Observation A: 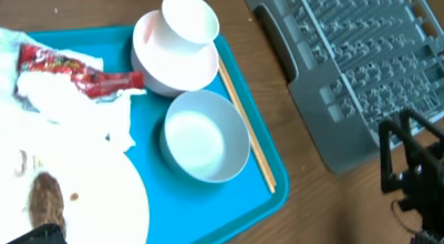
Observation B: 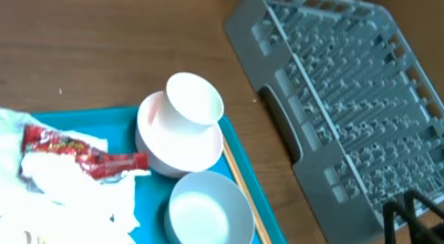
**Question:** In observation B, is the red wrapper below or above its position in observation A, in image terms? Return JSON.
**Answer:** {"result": "below"}

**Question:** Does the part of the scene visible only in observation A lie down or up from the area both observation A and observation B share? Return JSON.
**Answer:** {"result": "down"}

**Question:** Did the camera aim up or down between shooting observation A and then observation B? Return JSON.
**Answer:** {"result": "up"}

